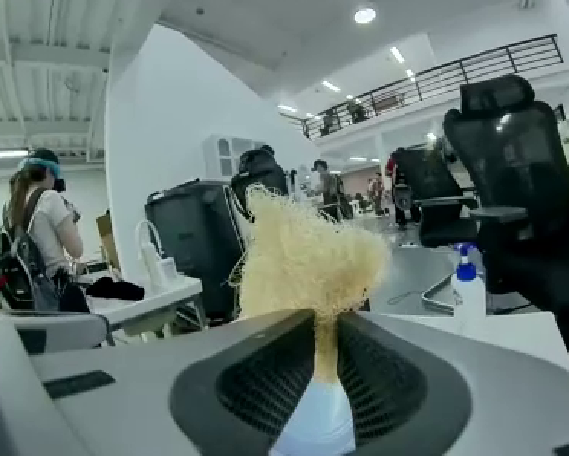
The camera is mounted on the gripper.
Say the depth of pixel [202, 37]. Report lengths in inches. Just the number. 179.7
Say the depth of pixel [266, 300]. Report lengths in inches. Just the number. 5.0
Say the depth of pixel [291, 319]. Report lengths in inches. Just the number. 3.8
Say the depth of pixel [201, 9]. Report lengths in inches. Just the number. 146.1
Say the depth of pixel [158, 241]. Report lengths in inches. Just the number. 47.0
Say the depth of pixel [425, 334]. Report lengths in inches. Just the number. 2.8
